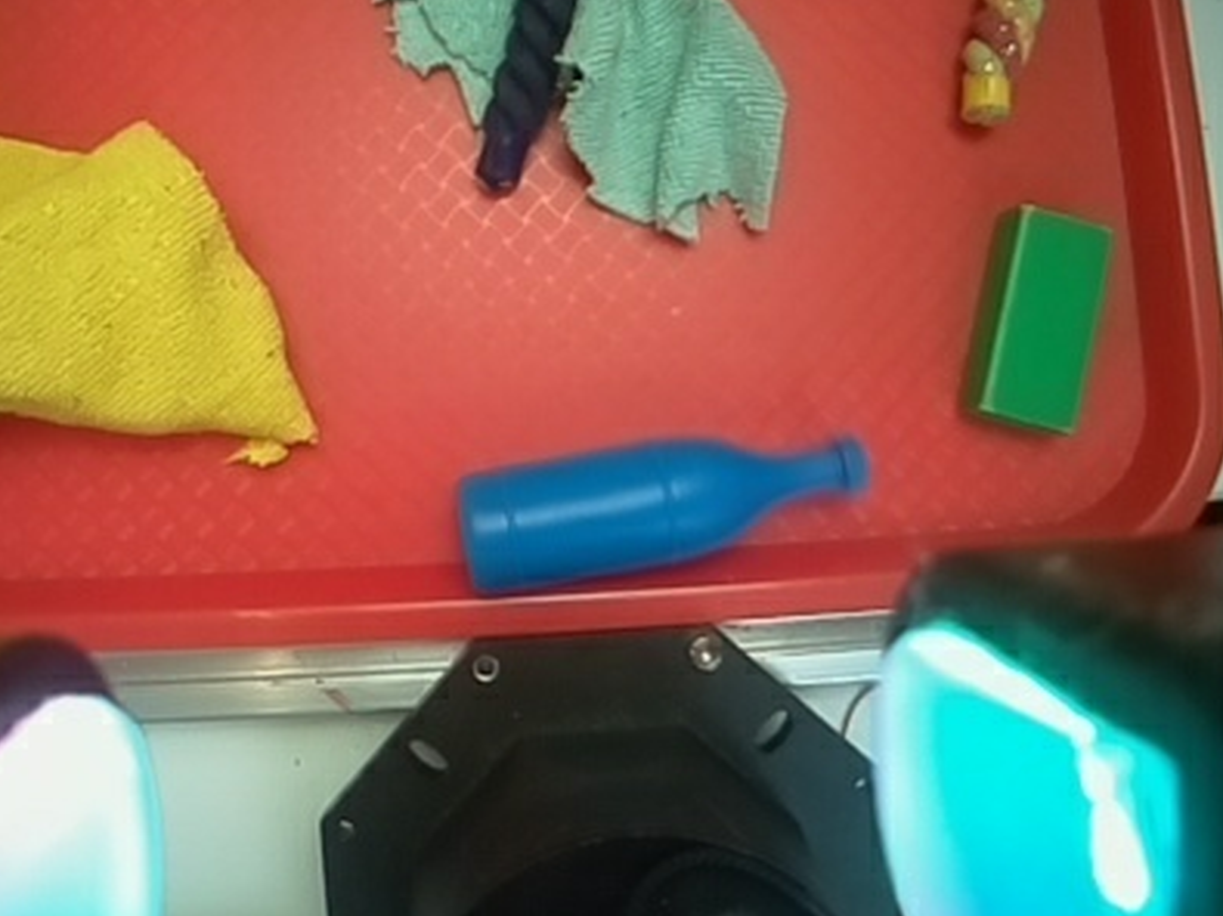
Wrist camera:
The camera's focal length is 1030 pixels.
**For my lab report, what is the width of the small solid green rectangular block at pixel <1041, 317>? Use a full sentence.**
For the small solid green rectangular block at pixel <1041, 317>, the width is 38 millimeters.

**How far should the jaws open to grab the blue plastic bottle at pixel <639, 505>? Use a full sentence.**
The blue plastic bottle at pixel <639, 505> has a width of 34 millimeters.

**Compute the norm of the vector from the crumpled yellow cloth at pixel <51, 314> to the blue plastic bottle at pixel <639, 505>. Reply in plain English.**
Straight-line distance, the crumpled yellow cloth at pixel <51, 314> to the blue plastic bottle at pixel <639, 505>: 175 millimeters.

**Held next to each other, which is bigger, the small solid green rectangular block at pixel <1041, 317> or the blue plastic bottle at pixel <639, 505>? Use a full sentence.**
In reality, between the small solid green rectangular block at pixel <1041, 317> and the blue plastic bottle at pixel <639, 505>, the bigger object is the blue plastic bottle.

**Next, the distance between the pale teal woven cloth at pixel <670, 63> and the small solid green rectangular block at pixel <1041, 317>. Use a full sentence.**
The distance separating the pale teal woven cloth at pixel <670, 63> and the small solid green rectangular block at pixel <1041, 317> is roughly 138 millimeters.

